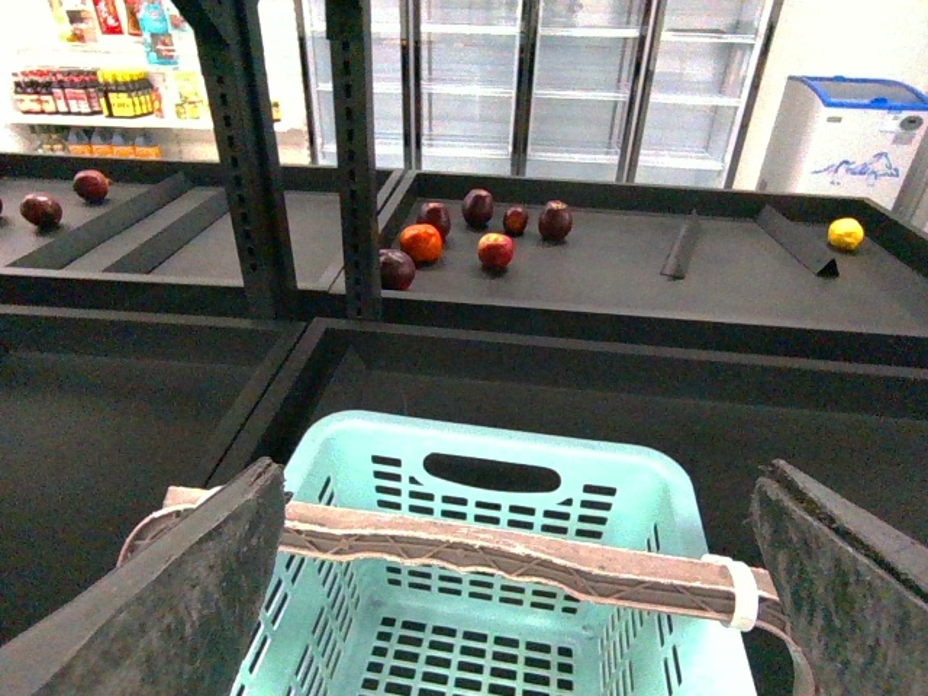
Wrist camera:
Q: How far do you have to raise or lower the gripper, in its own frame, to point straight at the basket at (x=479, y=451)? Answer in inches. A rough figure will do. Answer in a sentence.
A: For the arm to point straight at the basket at (x=479, y=451), its up/down shift in the gripper's own frame is 9 in down.
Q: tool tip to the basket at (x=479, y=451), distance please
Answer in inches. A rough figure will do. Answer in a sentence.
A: Right now, the basket at (x=479, y=451) is 15 in from the gripper tips.
